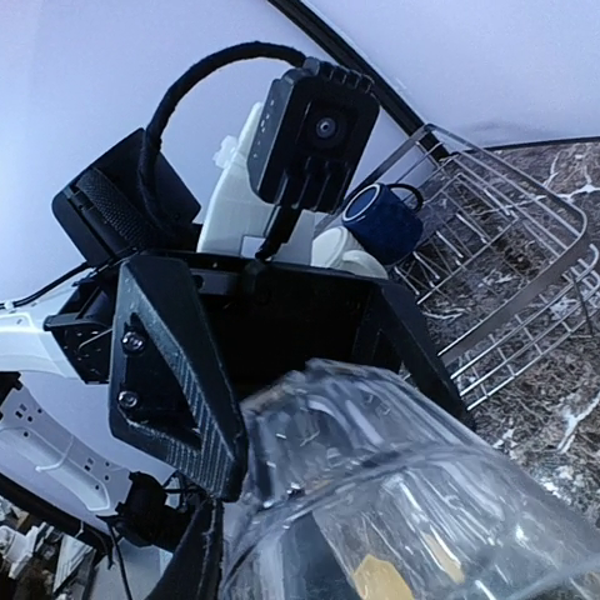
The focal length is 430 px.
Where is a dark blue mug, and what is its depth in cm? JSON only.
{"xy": [380, 218], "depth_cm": 54.1}
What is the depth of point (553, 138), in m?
0.48
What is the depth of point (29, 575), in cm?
103.5
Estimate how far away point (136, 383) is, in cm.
13.3
